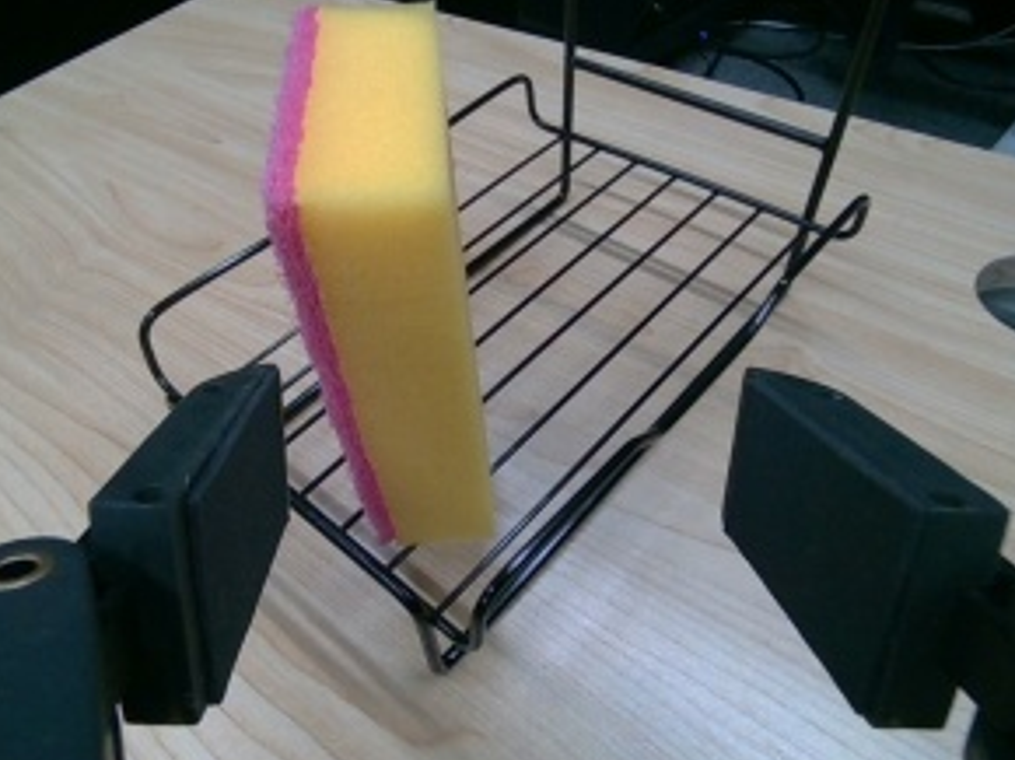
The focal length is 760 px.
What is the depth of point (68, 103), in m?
0.46
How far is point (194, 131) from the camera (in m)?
0.42
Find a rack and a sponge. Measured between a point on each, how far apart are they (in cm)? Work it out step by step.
Rack: at (635, 264), depth ≈ 30.9 cm
Sponge: at (358, 190), depth ≈ 11.5 cm
Gap in the image plane ≈ 9.3 cm
Depth gap = 30.9 - 11.5 = 19.4 cm
Total distance = sqrt(gap in the image plane^2 + depth gap^2) = sqrt(9.3^2 + 19.4^2) = 21.5 cm
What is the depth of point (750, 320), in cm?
27.8
